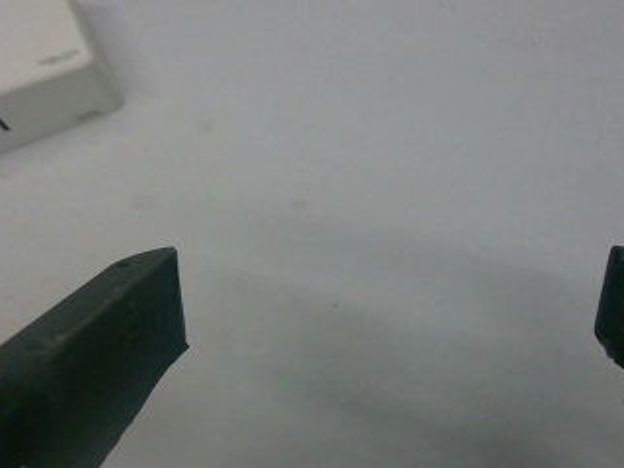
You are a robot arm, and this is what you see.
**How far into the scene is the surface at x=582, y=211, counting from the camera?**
~5.7 inches

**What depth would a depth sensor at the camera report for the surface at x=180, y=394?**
~5.0 inches

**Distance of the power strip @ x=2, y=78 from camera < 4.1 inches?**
no

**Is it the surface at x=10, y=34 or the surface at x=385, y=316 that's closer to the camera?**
the surface at x=385, y=316

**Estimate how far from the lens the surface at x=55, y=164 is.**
~7.1 inches

